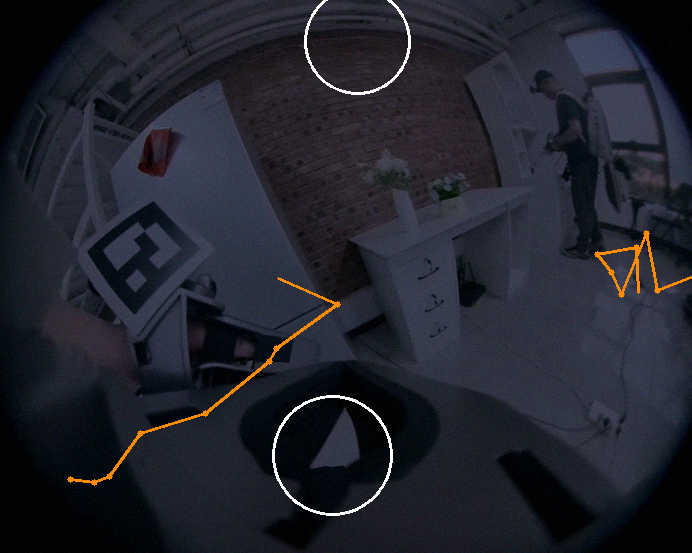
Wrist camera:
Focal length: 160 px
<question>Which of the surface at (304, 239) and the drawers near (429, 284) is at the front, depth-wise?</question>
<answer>the drawers near (429, 284)</answer>
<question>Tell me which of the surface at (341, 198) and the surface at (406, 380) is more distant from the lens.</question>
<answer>the surface at (341, 198)</answer>
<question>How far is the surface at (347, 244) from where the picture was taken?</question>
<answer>roughly 43.4 in</answer>
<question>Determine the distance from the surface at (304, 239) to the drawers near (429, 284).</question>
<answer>roughly 30.8 in</answer>
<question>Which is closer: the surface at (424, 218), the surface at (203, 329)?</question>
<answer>the surface at (203, 329)</answer>
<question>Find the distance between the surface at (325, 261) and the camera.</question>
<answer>roughly 43.5 in</answer>
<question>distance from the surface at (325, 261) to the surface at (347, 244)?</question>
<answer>roughly 7.5 in</answer>
